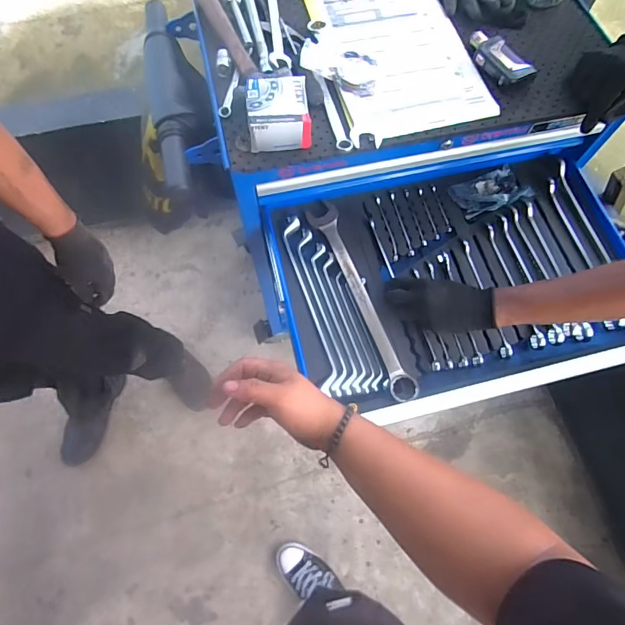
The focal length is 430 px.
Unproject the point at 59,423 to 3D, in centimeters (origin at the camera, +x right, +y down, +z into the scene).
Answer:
(-78.8, 34.0, 139.3)

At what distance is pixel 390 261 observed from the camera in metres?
0.731

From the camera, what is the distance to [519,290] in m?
0.595

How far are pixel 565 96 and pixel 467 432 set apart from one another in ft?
3.490

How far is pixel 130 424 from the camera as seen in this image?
138.9 cm

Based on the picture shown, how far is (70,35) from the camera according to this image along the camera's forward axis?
2.186 meters

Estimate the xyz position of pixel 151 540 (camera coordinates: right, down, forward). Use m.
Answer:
(-0.443, 0.624, 1.255)

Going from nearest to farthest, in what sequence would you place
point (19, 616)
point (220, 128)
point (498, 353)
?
point (220, 128), point (498, 353), point (19, 616)

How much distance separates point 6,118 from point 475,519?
1601mm

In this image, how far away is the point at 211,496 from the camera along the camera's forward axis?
1.278 meters

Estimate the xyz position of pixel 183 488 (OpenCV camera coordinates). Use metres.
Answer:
(-0.365, 0.494, 1.275)

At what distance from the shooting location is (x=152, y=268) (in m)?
1.624

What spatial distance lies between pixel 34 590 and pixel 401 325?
1234 millimetres

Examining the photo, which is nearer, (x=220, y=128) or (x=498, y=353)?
(x=220, y=128)

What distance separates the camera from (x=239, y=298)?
5.088 ft

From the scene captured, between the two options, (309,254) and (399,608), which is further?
(399,608)

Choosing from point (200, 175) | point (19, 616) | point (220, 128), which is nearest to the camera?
point (220, 128)

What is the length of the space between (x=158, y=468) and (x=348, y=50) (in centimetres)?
117.1

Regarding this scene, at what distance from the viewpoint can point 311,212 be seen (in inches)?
29.28

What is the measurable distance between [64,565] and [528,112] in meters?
1.535

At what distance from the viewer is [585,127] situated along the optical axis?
2.163 ft

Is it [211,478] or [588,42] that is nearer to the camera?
[588,42]

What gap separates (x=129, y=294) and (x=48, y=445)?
1.750 feet
